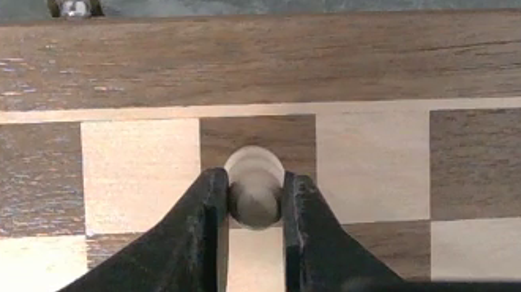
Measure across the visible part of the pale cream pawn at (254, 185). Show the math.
True size ~ 2.1 cm
Endpoints: (254, 146), (254, 229)
Size in the image = 229 - 146 = 83 px
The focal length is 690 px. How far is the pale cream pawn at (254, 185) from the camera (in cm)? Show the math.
Distance from the camera = focal length * true size / size in the image = 690 * 2.1 / 83 = 17.5 cm
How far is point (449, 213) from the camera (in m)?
0.187
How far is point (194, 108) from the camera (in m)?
0.180
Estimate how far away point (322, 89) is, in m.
0.182
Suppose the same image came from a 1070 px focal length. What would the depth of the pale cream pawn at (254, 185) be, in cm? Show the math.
Distance from the camera = focal length * true size / size in the image = 1070 * 2.1 / 83 = 27.1 cm
